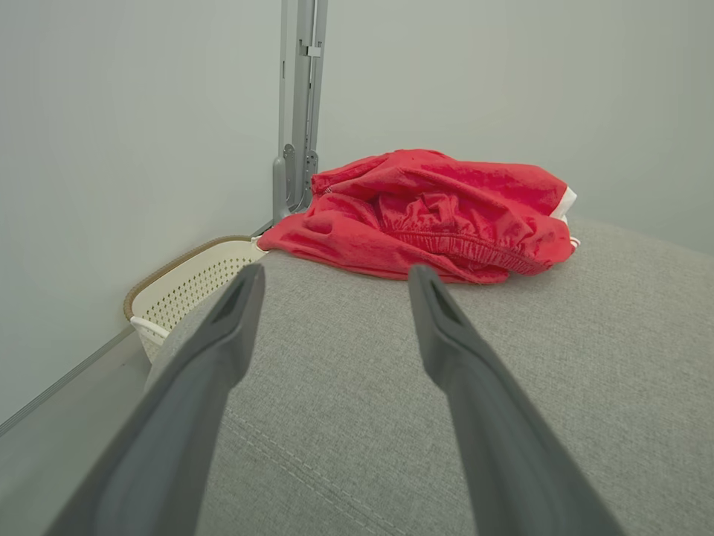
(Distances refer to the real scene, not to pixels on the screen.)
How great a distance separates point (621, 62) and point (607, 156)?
0.488 ft

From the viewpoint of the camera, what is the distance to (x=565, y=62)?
1.983 ft

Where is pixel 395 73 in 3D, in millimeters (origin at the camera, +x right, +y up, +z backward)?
(76, 382, -706)

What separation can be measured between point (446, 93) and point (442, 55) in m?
0.066

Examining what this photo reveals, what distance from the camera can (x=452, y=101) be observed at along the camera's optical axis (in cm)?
69.4

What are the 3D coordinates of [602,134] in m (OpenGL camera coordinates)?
(0.416, 0.227, -0.634)

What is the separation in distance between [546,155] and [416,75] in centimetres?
28.4

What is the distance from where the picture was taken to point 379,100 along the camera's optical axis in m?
0.742

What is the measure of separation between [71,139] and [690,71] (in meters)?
0.854

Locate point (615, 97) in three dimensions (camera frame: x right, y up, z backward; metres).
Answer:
(0.420, 0.277, -0.602)

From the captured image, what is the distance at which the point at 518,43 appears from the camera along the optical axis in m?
0.613

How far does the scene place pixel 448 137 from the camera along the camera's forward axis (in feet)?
2.391

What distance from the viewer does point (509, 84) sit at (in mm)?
647

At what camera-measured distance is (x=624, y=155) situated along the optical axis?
638 mm

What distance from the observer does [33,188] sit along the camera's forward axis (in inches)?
13.83

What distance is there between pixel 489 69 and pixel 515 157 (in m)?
0.166

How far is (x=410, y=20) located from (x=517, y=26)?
183 millimetres

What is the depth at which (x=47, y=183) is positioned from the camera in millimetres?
360
